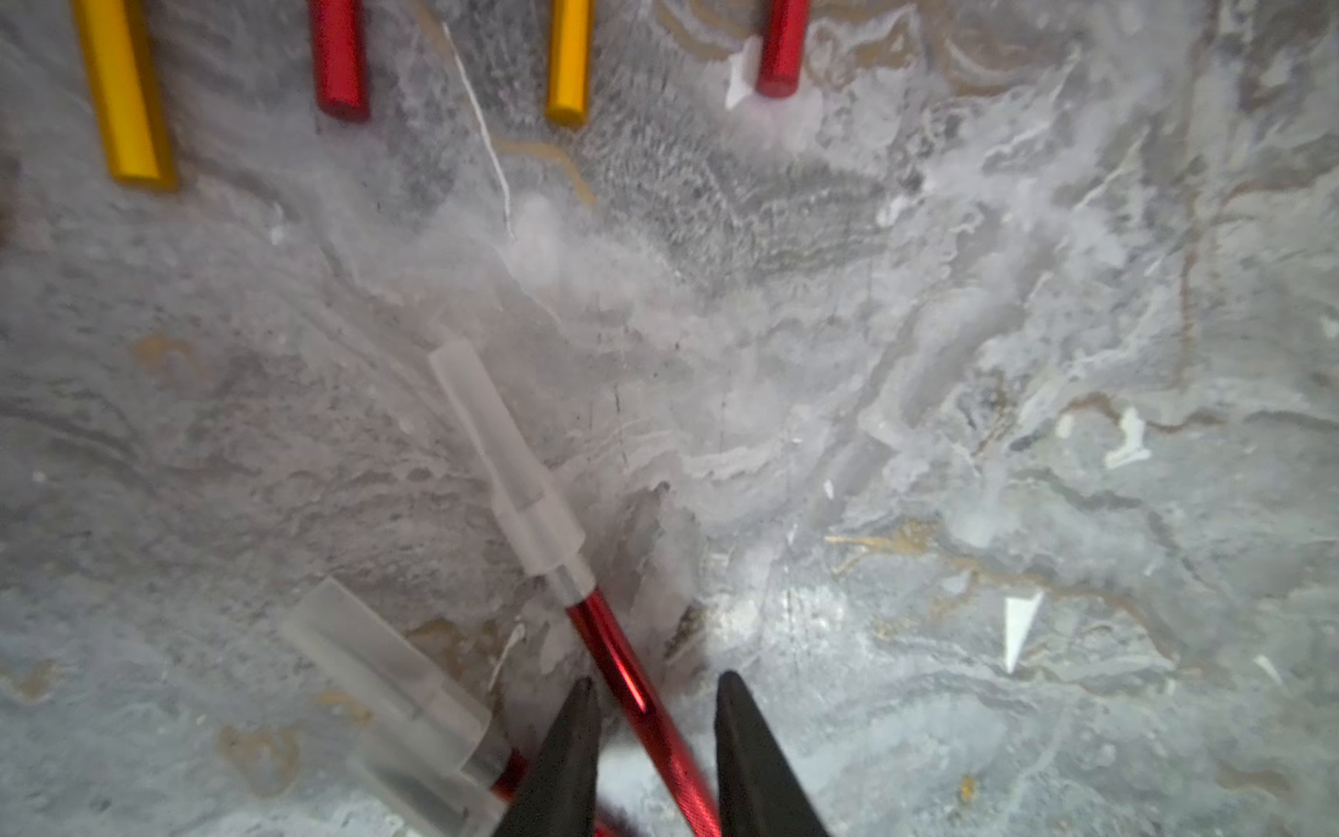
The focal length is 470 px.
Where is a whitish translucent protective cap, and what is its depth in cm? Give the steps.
Pixel: (388, 675)
Opposite edges: (298, 603), (472, 754)
Span in the image = sqrt((472 - 298)**2 + (754 - 603)**2) = 230 px
Physical span ~ 4.3 cm
Depth = focal length * physical span / span in the image = 470 * 4.3 / 230 = 8.8 cm
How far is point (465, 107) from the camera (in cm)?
8.2
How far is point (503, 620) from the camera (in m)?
0.095
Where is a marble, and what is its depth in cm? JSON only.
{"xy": [909, 338], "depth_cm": 10.0}
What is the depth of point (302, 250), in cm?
8.1
